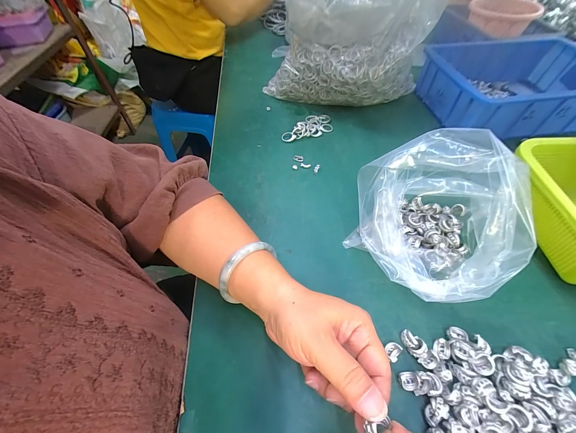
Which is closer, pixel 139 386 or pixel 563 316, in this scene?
pixel 139 386

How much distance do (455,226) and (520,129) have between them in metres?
0.28

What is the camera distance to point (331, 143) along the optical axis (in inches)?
16.93

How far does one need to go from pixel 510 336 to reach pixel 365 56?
0.41 meters

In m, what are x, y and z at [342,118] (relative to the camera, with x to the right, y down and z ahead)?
(0.106, -0.192, 0.476)

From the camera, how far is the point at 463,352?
227 mm

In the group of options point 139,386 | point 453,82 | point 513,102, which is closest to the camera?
point 139,386

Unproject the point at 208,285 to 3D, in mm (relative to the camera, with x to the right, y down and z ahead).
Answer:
(-86, 75, 264)

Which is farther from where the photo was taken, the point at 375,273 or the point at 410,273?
the point at 375,273

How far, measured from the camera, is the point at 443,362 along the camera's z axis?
0.23m

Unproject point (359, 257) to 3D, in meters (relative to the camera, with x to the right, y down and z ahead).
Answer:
(0.088, 0.050, 0.299)

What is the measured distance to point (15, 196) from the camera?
14.4 centimetres

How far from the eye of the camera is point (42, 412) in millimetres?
127

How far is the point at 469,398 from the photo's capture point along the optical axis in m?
0.21

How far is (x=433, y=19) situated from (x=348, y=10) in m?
0.14

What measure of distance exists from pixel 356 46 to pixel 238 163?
266mm

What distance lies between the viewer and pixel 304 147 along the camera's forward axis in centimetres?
42.2

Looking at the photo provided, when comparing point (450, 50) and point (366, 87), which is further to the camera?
point (450, 50)

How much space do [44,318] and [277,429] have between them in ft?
0.62

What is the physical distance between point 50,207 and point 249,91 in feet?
1.52

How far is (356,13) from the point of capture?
354mm

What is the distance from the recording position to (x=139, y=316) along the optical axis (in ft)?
0.63

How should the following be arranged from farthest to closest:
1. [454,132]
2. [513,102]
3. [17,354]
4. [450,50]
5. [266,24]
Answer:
[266,24] → [450,50] → [513,102] → [454,132] → [17,354]
